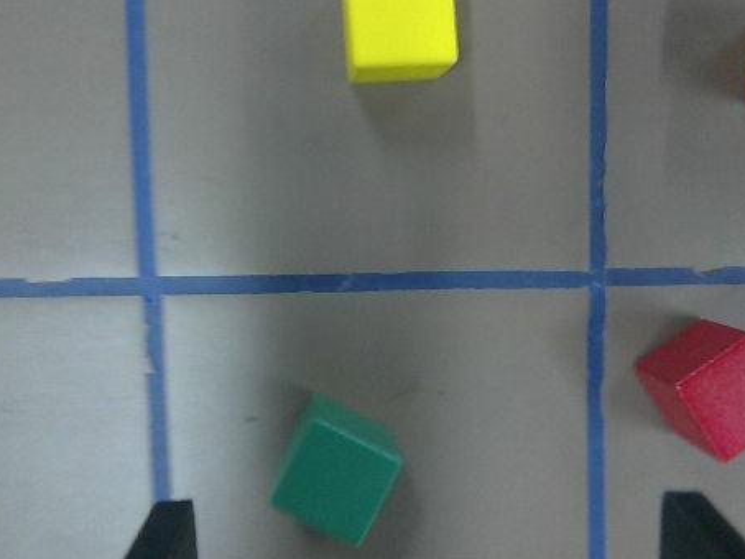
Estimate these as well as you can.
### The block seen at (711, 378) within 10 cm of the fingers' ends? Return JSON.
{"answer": false}

